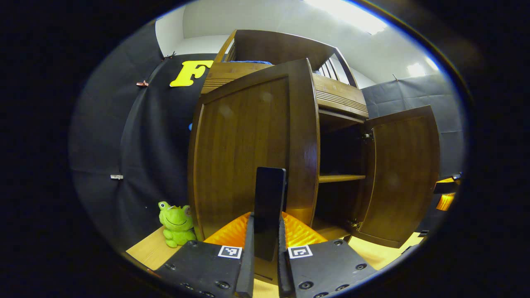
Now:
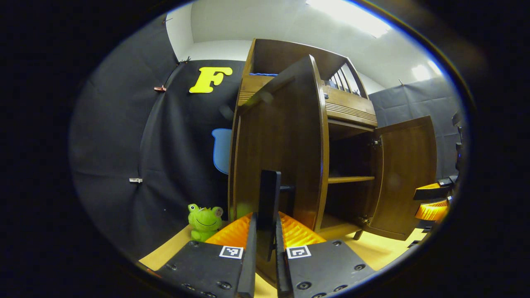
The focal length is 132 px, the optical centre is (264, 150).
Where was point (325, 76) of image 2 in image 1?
[312, 67]
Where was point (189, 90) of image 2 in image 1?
[170, 84]
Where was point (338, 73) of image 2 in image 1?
[326, 64]
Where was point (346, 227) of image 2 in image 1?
[333, 231]
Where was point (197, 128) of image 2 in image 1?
[175, 122]
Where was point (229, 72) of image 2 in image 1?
[210, 64]
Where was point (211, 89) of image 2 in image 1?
[191, 82]
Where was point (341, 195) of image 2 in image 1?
[328, 196]
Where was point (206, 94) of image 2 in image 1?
[186, 87]
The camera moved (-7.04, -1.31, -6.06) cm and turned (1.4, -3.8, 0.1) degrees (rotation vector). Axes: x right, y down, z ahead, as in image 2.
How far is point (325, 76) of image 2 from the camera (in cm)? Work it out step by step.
Match in image 1: (312, 67)
Lens distortion: too large to triangulate
Depth ≈ 75.2 cm
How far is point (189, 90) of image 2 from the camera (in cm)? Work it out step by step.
Match in image 1: (170, 84)
Lens distortion: too large to triangulate
Depth ≈ 73.6 cm
